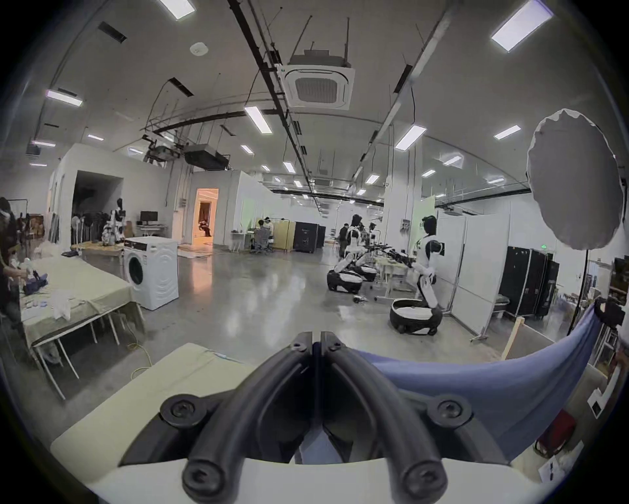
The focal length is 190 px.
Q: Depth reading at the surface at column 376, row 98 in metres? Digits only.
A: 3.80
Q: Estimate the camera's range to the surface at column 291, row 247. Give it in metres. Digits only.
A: 7.97
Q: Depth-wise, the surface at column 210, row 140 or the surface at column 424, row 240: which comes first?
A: surface at column 424, row 240
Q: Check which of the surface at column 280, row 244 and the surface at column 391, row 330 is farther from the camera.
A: surface at column 280, row 244
